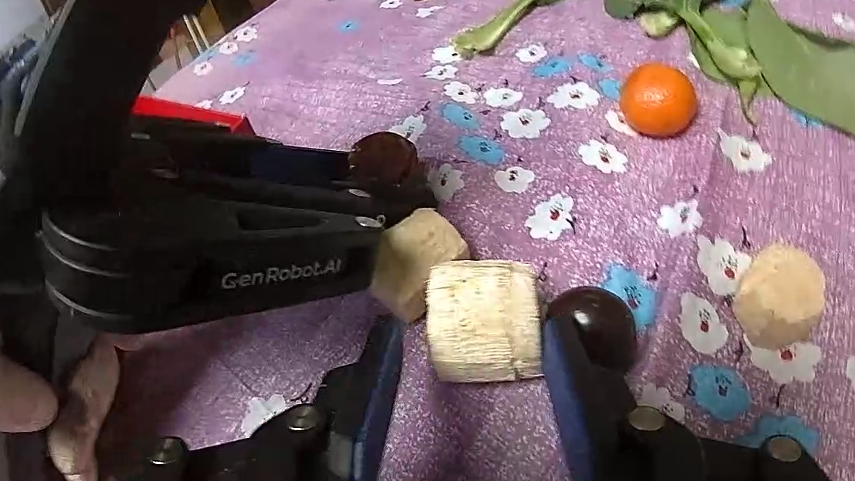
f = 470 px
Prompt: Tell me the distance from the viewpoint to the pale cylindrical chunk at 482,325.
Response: 12.0 cm

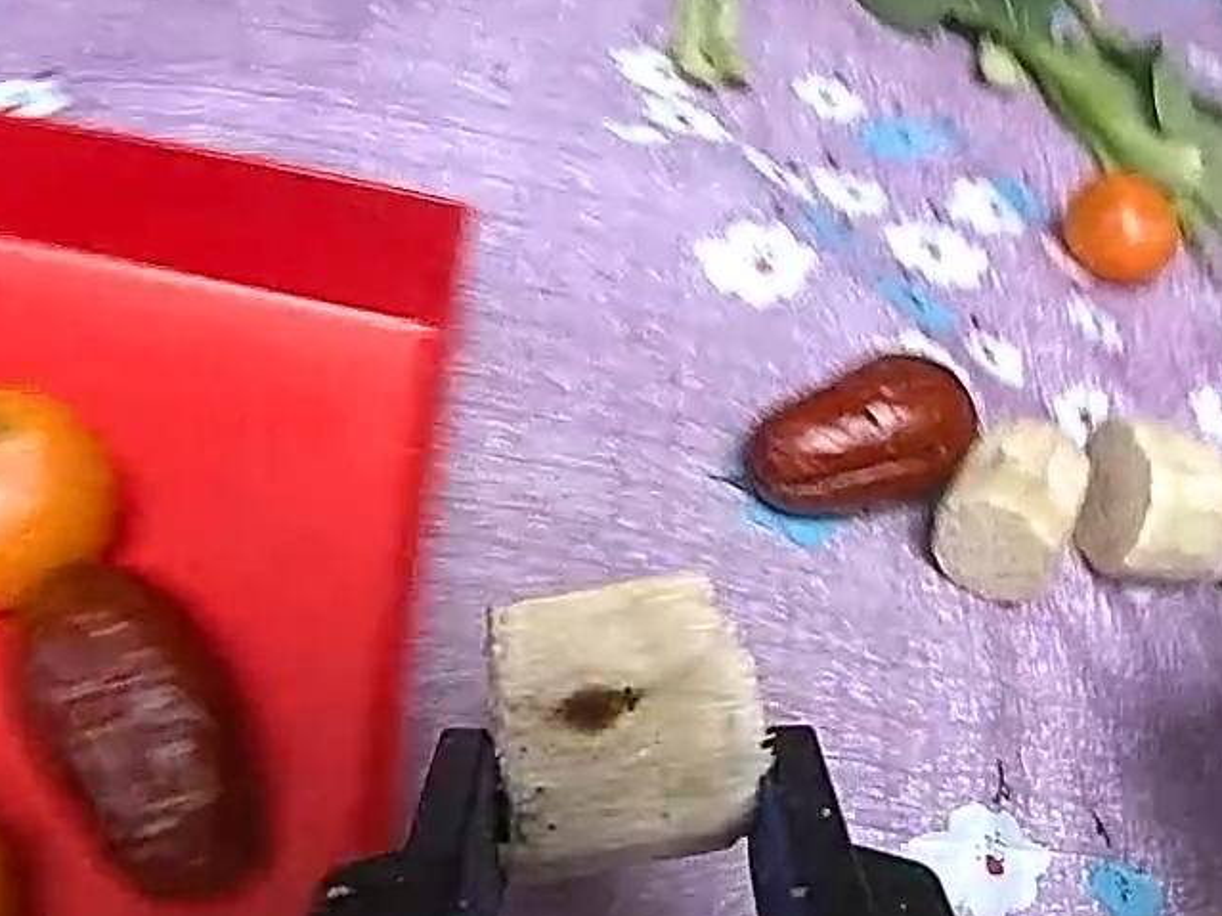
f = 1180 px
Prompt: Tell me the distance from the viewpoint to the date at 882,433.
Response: 22.3 cm

